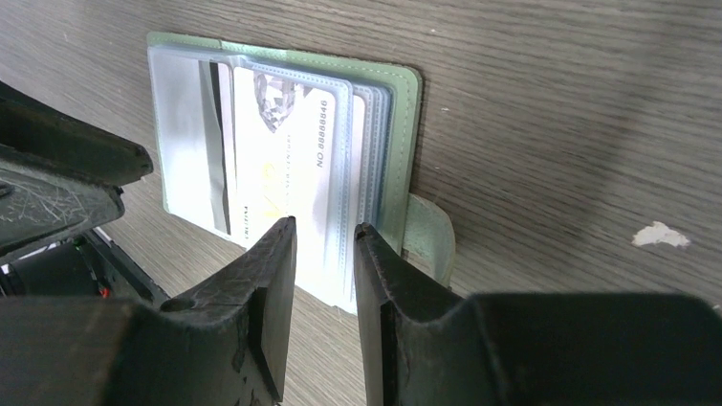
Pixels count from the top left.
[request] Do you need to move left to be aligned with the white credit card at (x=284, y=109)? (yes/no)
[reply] Yes.
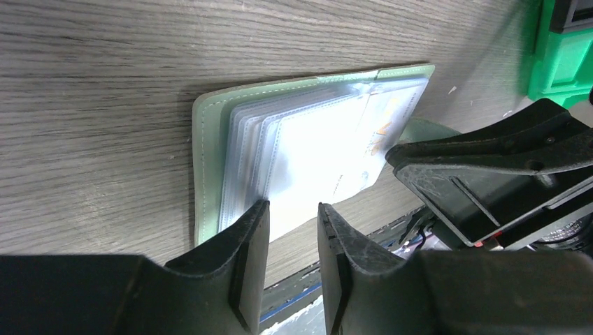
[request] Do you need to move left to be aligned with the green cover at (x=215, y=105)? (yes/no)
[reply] Yes.
